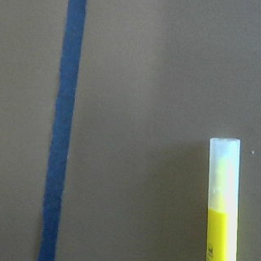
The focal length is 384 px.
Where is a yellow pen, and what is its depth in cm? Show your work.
Pixel: (221, 223)
Edges: (208, 218), (237, 219)
Span in the image = √((237 - 208)² + (219 - 218)²) = 29 px
Real span ≈ 1.5 cm
Depth = focal length × real span / span in the image = 384 × 1.5 / 29 = 19.9 cm
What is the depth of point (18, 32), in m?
0.204
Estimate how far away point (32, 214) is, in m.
0.205
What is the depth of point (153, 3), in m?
0.205
